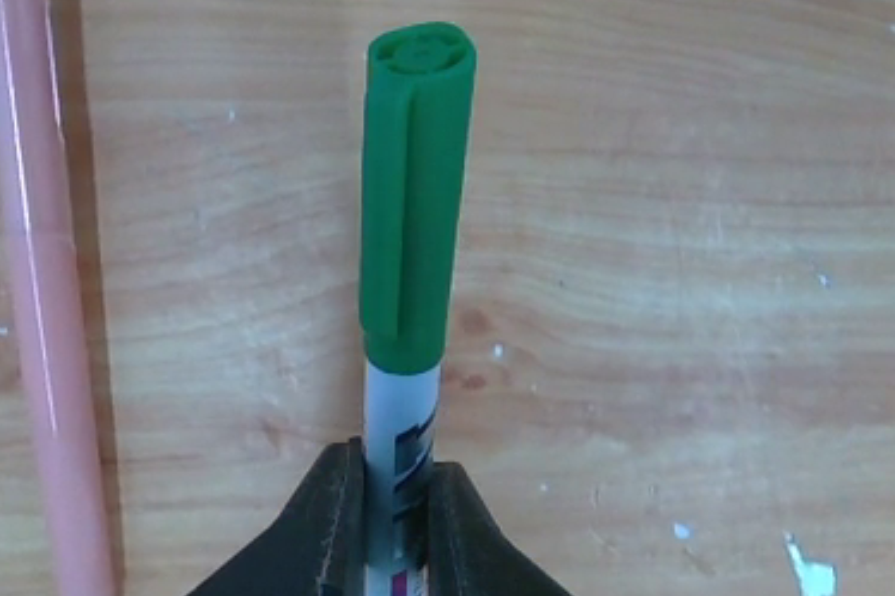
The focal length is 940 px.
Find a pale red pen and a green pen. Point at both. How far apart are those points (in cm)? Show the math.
Pale red pen: at (41, 252), depth ≈ 15.7 cm
Green pen: at (400, 415), depth ≈ 12.2 cm
Offset across the image ≈ 6.6 cm
Depth offset = 15.7 - 12.2 = 3.5 cm
Straight-line distance = √(offset across the image² + depth offset²) = √(6.6² + 3.5²) = 7.5 cm
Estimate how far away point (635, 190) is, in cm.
16.3
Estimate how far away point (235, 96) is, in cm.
16.1
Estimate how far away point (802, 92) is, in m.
0.158
